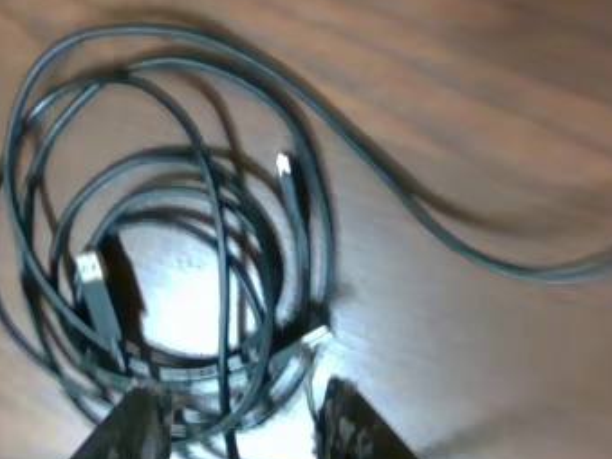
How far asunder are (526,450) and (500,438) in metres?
0.010

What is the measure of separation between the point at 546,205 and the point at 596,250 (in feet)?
0.079

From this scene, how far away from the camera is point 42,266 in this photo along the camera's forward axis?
25.6cm

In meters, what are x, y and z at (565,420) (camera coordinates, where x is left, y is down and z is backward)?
(-0.099, 0.074, -0.242)

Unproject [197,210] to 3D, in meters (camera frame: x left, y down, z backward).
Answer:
(0.047, -0.008, -0.248)

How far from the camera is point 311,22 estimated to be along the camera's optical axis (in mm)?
226

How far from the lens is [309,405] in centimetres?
25.7

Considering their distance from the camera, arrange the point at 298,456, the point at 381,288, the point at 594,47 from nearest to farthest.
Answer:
the point at 594,47
the point at 381,288
the point at 298,456

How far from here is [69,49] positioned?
0.242m

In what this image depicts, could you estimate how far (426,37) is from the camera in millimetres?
221

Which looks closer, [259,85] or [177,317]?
[259,85]

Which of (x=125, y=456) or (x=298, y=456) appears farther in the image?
(x=298, y=456)

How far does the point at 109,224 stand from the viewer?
0.252m

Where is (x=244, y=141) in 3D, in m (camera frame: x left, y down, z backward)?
(0.026, -0.036, -0.239)

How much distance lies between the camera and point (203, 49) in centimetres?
23.4

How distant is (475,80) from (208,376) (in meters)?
0.163

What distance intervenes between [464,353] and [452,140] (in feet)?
0.276

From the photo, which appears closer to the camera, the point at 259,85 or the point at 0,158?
the point at 259,85

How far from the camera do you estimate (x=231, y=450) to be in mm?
267

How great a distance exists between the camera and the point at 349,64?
22.7 centimetres

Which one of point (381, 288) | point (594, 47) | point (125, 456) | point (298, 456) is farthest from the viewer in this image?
point (298, 456)

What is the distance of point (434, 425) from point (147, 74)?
0.188 meters

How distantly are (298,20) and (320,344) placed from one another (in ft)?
0.429
